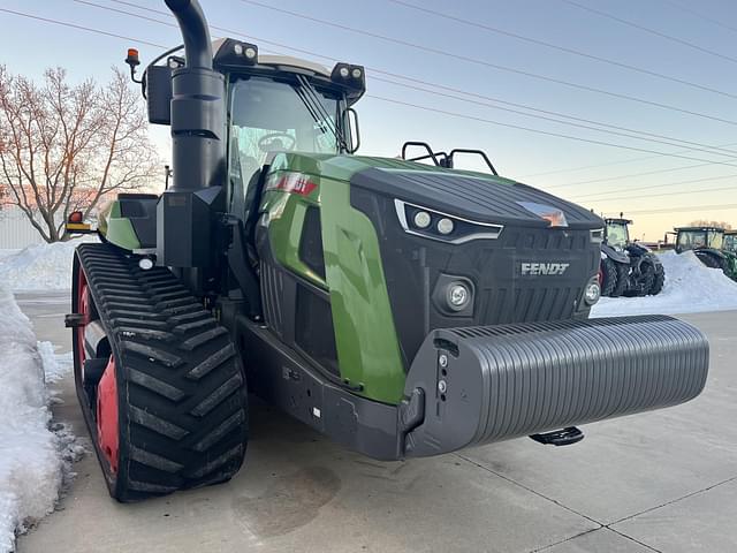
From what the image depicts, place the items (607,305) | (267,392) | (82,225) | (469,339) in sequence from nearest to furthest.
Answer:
(469,339) < (267,392) < (82,225) < (607,305)

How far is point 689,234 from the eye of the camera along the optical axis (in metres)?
24.3

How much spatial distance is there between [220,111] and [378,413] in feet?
6.00

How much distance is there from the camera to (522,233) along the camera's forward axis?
2.48 meters

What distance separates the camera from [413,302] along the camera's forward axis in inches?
93.5

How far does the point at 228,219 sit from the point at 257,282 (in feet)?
1.34

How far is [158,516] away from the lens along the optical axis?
2844 millimetres

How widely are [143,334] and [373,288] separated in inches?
47.5

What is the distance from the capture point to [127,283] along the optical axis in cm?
365

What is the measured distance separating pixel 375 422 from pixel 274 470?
127 cm

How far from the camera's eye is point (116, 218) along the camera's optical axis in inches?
165

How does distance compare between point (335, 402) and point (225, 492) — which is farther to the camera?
point (225, 492)

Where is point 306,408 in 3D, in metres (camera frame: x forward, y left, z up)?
(2.72, 0.28, -0.59)

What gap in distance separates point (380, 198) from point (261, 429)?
2238 millimetres

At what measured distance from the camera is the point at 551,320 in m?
2.64

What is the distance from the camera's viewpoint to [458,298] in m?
2.39

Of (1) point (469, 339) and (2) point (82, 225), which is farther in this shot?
(2) point (82, 225)

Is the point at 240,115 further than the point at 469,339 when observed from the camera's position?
Yes

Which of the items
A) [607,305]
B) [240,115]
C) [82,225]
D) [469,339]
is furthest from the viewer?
[607,305]

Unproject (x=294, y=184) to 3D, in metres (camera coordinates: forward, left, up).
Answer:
(2.82, 0.35, 0.43)

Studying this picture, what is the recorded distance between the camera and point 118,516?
2834 millimetres

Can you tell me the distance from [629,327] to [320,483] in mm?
1788

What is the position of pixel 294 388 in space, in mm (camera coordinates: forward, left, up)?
(2799, 344, -520)
